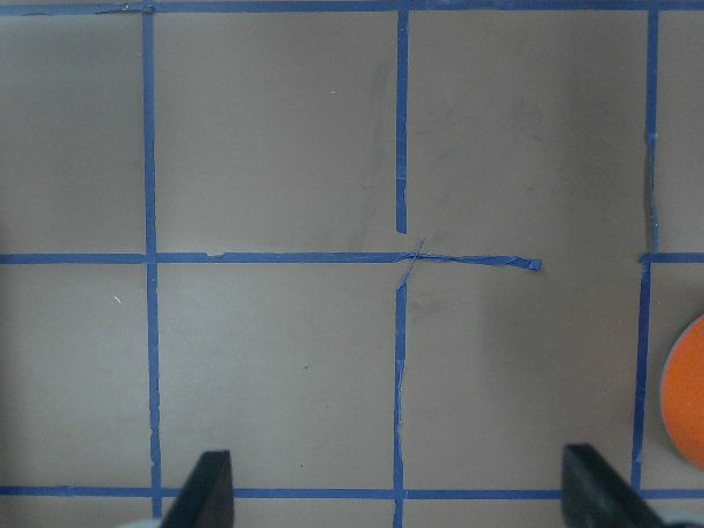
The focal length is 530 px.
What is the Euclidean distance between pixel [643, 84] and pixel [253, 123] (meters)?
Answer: About 0.372 m.
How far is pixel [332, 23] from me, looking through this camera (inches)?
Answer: About 19.8 in from the camera.
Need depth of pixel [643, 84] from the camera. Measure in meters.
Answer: That's 0.503 m.
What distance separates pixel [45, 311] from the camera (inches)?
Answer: That's 20.7 in.
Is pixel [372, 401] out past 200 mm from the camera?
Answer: yes
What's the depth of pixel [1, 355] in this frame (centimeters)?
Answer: Its depth is about 53.0 cm.
